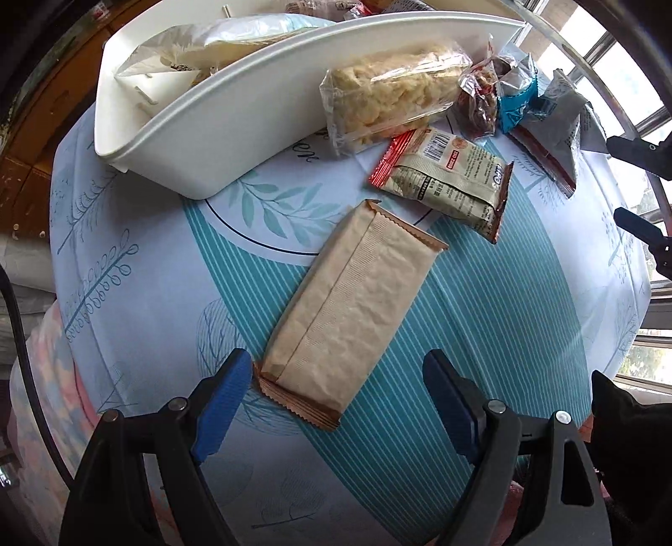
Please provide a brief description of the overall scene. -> A table covered with a pale blue and teal leaf-patterned cloth holds a plain brown packet between two dark gripper fingers. Behind it are a white bin and several other packaged items, including a red and cream packet and a clear bag of pale yellow contents. Windows are visible along the right side.
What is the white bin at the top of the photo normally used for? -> Holding or storing items.
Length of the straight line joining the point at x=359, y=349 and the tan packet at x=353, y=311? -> I get 0.8in.
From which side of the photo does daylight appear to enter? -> The right side, through windows.
